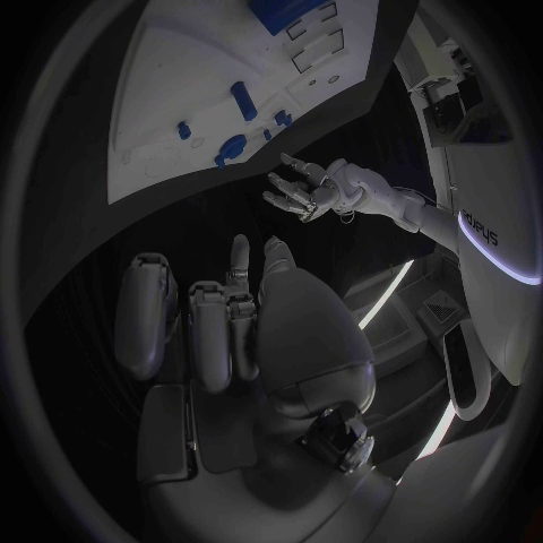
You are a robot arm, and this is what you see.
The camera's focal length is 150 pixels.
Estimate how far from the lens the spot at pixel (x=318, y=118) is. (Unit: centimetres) 36.7 cm
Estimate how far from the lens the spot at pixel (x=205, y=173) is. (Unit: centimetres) 33.3 cm
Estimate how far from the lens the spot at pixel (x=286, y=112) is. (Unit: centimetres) 24.7 cm
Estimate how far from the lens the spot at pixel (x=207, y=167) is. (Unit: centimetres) 30.7 cm
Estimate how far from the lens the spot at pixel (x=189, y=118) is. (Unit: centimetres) 12.7 cm
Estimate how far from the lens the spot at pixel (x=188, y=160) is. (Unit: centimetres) 22.5 cm
